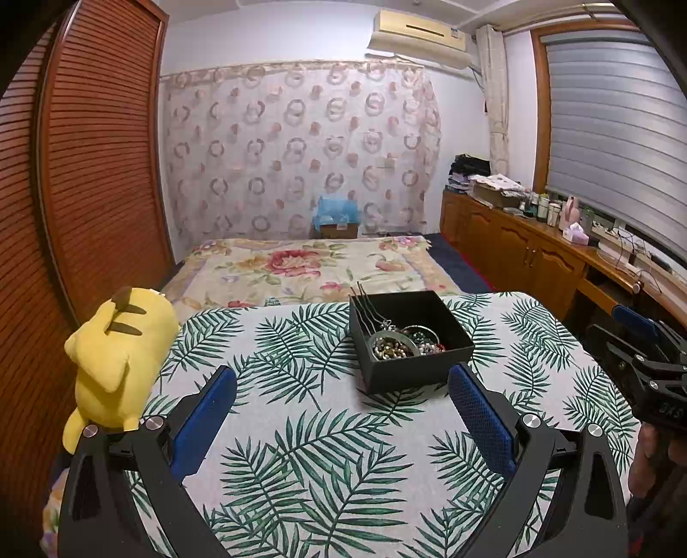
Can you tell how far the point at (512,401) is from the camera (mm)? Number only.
261

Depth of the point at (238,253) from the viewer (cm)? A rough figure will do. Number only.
128

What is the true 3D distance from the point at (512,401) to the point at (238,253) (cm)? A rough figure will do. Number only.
131

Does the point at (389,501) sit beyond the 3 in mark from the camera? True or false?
True.

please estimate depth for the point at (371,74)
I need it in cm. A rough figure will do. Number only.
159

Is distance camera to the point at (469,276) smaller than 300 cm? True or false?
True.

